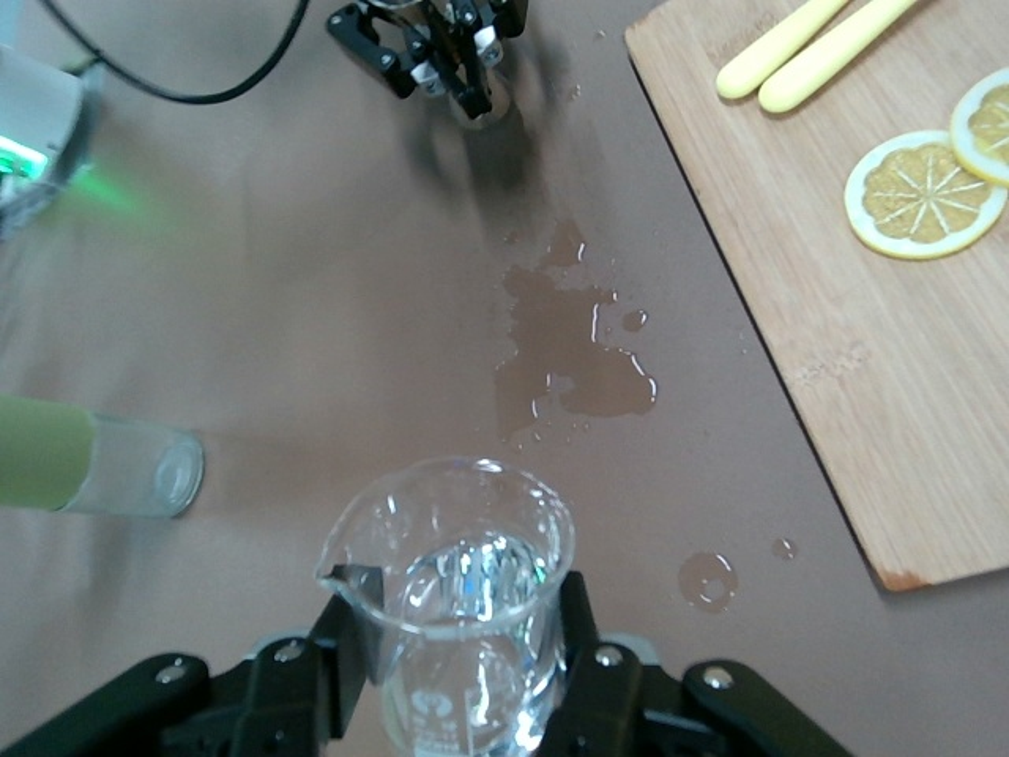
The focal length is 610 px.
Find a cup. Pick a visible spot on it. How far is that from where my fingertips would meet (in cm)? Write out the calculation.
Where the fingertips would meet: pixel (468, 603), depth ≈ 16.4 cm
Cup: pixel (71, 458), depth ≈ 39.7 cm
Forward = object depth - fingertip depth = 39.7 - 16.4 = 23.3 cm
Right of the fingertips ≈ -27.6 cm
Down from the fingertips ≈ -0.9 cm
Distance = sqrt(forward^2 + right^2 + down^2) = sqrt(23.3^2 + (-27.6)^2 + (-0.9)^2) = 36.1 cm
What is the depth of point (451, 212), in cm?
41.7
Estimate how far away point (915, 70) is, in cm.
27.3
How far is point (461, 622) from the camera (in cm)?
16.6
